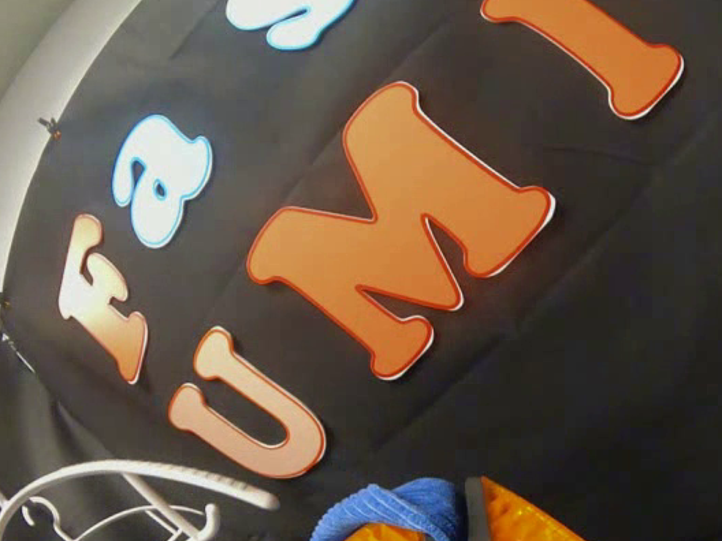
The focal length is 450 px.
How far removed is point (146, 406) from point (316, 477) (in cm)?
40.1

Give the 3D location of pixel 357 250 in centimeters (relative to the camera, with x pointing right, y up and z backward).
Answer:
(-0.5, 3.1, -59.5)

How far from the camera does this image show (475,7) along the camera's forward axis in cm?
50.3

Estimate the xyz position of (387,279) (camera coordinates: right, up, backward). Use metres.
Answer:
(0.035, -0.013, -0.585)

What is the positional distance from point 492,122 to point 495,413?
45.8 centimetres

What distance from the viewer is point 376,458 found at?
64.2cm

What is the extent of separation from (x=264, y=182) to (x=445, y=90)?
0.298 meters

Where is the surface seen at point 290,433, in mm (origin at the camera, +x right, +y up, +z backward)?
(-127, -307, -683)

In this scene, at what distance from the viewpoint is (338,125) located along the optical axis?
58.8 centimetres

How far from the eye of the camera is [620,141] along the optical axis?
0.465 meters

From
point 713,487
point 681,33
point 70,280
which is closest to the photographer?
point 681,33

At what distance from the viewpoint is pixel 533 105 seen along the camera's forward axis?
497 millimetres

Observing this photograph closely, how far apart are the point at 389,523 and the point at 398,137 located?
1.761 feet

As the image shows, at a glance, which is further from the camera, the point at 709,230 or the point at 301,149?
the point at 301,149

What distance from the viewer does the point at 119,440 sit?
80.8cm

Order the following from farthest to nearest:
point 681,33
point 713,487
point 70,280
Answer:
point 70,280 > point 713,487 > point 681,33

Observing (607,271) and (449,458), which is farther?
(449,458)

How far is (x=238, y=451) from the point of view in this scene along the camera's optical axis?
734mm

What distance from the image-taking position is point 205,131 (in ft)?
2.201

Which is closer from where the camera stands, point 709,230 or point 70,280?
point 709,230

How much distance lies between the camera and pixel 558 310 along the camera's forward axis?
0.524 metres

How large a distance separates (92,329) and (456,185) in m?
0.828

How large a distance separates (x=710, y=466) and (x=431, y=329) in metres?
0.563
